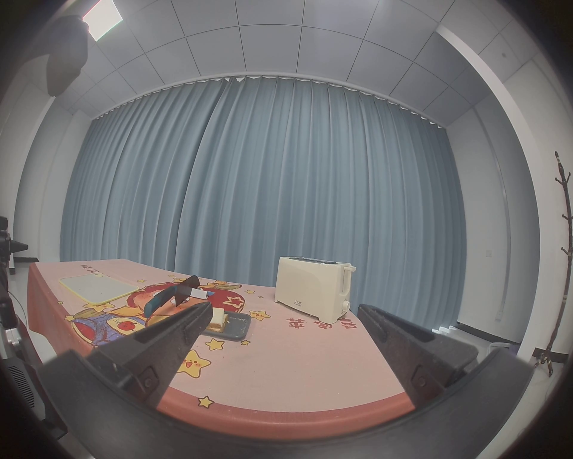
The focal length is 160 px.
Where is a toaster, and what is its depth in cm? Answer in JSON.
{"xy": [314, 293], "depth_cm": 40.2}
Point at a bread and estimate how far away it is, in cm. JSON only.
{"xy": [218, 318], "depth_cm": 29.2}
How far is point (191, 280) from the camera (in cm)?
43.4
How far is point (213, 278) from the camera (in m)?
1.175
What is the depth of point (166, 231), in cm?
114.6
